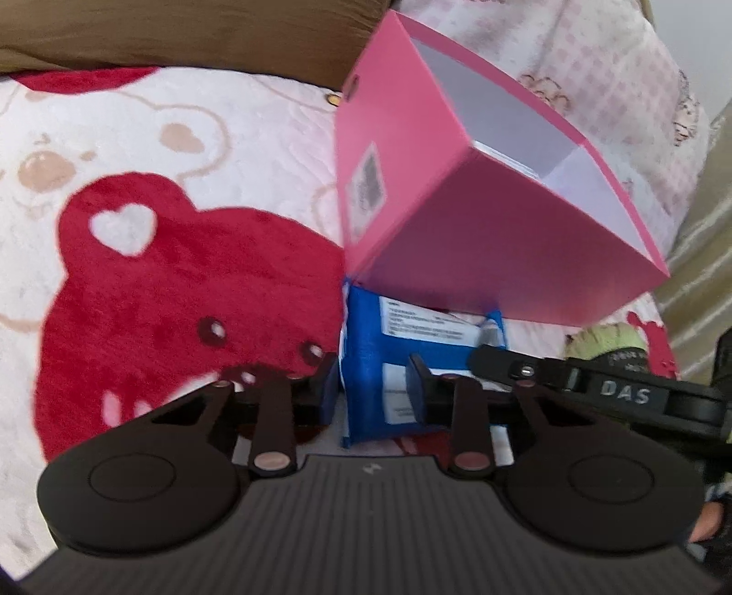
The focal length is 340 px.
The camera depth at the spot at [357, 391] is 14 centimetres.
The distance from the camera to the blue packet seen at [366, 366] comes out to 15 centimetres.
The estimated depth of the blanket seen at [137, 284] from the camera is 13 centimetres.
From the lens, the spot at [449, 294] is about 19 centimetres away.
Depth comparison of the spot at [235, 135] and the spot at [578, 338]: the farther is the spot at [578, 338].
